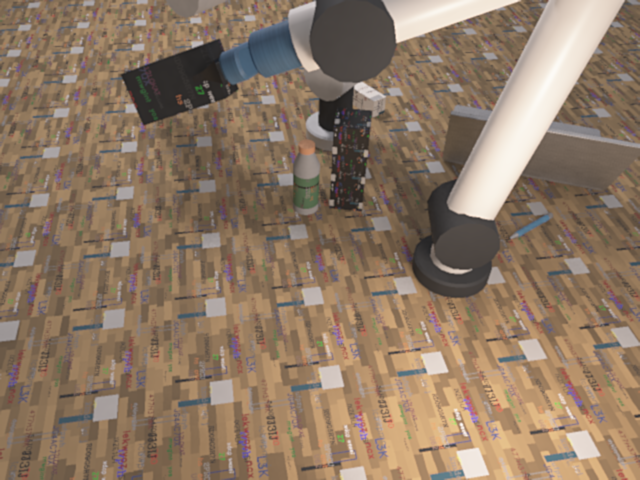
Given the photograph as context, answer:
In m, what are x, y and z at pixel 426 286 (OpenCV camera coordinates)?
(0.183, 0.080, 1.020)

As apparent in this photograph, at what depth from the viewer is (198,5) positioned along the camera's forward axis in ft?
3.512

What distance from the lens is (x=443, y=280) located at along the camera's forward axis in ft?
3.265

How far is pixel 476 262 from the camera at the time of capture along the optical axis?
96.5cm

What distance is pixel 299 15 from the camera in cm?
72.8

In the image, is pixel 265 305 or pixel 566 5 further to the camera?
pixel 265 305

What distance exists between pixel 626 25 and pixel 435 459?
5.434ft

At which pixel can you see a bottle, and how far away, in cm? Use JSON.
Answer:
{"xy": [306, 179], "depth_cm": 109.9}

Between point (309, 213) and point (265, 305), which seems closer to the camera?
point (265, 305)

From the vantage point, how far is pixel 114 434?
813 millimetres

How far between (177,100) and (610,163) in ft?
2.653

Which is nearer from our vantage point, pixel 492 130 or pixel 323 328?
pixel 492 130

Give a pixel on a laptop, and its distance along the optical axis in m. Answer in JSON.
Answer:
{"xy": [552, 153], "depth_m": 1.143}

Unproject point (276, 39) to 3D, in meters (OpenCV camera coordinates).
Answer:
(-0.054, -0.251, 0.743)

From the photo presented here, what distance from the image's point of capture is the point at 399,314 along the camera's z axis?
0.984 m

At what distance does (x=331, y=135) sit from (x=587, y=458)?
79.6cm

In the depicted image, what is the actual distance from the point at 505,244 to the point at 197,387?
618mm

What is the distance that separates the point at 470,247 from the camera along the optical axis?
3.093 feet

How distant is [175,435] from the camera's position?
814 millimetres
